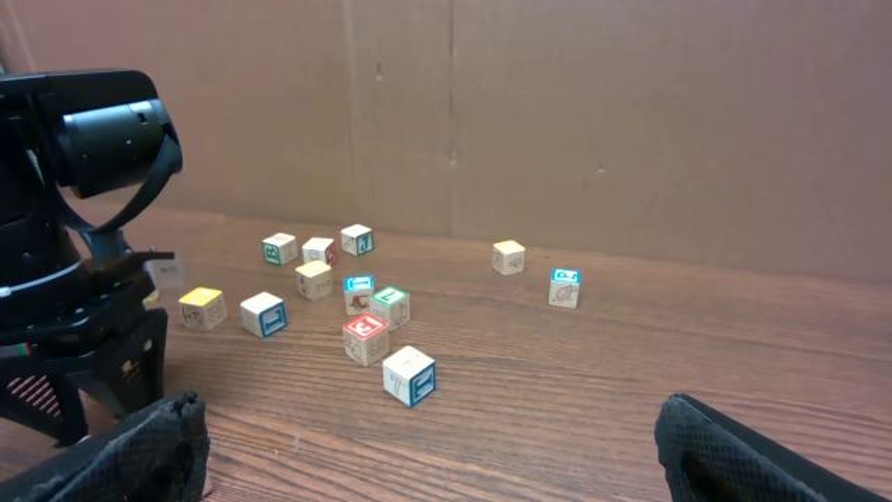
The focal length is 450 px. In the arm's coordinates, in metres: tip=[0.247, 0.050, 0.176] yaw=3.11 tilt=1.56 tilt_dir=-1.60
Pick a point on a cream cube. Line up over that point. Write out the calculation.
Cream cube: at (410, 368)
Where the gripper would land: below the picture
Error right in the picture ~ -0.026 m
Error up in the picture ~ 0.207 m
Picture right, in the arm's axes = (cos(yaw), sin(yaw)) = (cos(3.11), sin(3.11)) = (-1.000, 0.032)
Picture up, in the arm's axes = (-sin(yaw), cos(yaw)) = (-0.032, -1.000)
Move = error right * picture right + error up * picture up = -0.026 * (-1.000, 0.032) + 0.207 * (-0.032, -1.000) = (0.019, -0.208) m
New position = tip + move = (0.247, 0.050) + (0.019, -0.208) = (0.266, -0.158) m
Length of the move = sqrt(0.019**2 + (-0.208)**2) = 0.209 m
Lined up already (within 0.02 m)? 0.209 >= 0.02, so no
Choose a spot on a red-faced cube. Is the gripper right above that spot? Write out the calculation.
Red-faced cube: at (367, 336)
Where the gripper would land: below the picture
Error right in the picture ~ -0.066 m
Error up in the picture ~ 0.250 m
Picture right, in the arm's axes = (cos(yaw), sin(yaw)) = (cos(3.11), sin(3.11)) = (-1.000, 0.032)
Picture up, in the arm's axes = (-sin(yaw), cos(yaw)) = (-0.032, -1.000)
Move = error right * picture right + error up * picture up = -0.066 * (-1.000, 0.032) + 0.250 * (-0.032, -1.000) = (0.058, -0.252) m
New position = tip + move = (0.247, 0.050) + (0.058, -0.252) = (0.305, -0.202) m
Length of the move = sqrt(0.058**2 + (-0.252)**2) = 0.259 m
Lined up (within 0.02 m)? 0.259 >= 0.02, so no
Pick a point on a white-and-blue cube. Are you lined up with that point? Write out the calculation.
White-and-blue cube: at (565, 276)
Where the gripper would land: below the picture
Error right in the picture ~ 0.130 m
Error up in the picture ~ 0.355 m
Picture right, in the arm's axes = (cos(yaw), sin(yaw)) = (cos(3.11), sin(3.11)) = (-1.000, 0.032)
Picture up, in the arm's axes = (-sin(yaw), cos(yaw)) = (-0.032, -1.000)
Move = error right * picture right + error up * picture up = 0.130 * (-1.000, 0.032) + 0.355 * (-0.032, -1.000) = (-0.141, -0.351) m
New position = tip + move = (0.247, 0.050) + (-0.141, -0.351) = (0.106, -0.301) m
Length of the move = sqrt((-0.141)**2 + (-0.351)**2) = 0.378 m
Lined up (within 0.02 m)? 0.378 >= 0.02, so no
